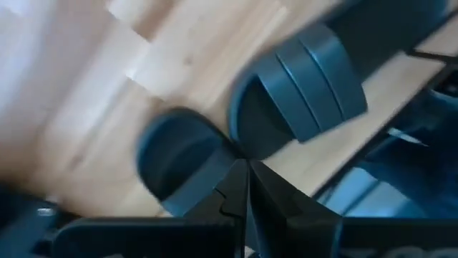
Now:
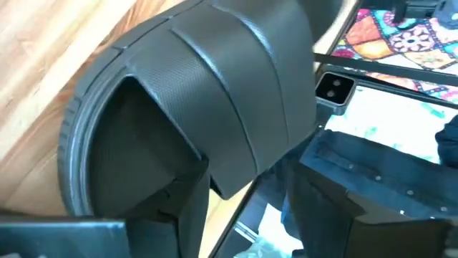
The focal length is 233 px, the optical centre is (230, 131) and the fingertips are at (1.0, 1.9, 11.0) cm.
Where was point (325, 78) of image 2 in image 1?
[452, 75]
